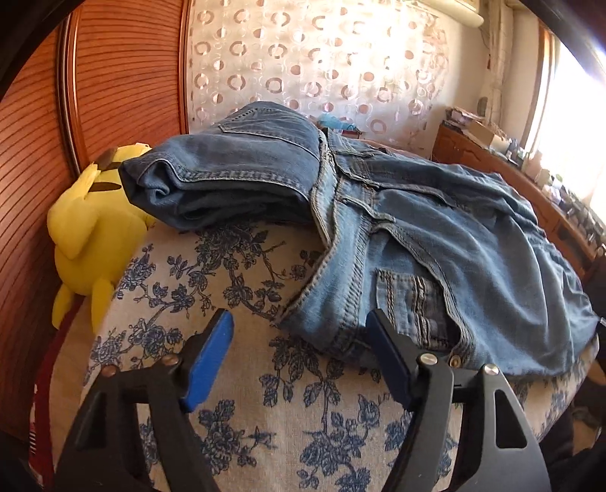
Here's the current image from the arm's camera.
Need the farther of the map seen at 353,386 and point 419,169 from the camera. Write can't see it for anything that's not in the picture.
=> can't see it
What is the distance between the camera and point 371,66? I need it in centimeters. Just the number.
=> 142.5
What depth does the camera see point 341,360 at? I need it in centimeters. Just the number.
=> 12.5
